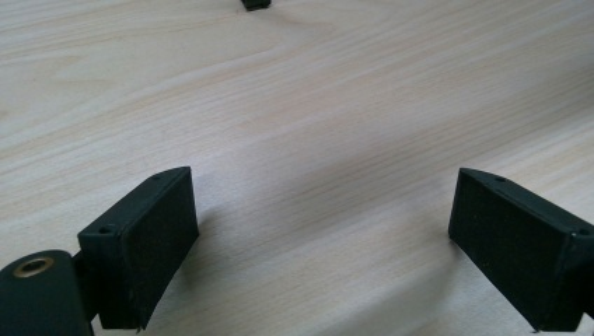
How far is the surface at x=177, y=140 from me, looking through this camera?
12.6cm from the camera.

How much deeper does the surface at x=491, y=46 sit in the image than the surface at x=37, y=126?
Looks like 2.9cm.

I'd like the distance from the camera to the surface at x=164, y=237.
7.6cm from the camera.

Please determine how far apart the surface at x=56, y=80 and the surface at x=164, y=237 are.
Just about 11.9cm.

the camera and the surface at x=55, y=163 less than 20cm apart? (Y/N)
Y

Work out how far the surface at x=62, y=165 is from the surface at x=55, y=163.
0.4cm

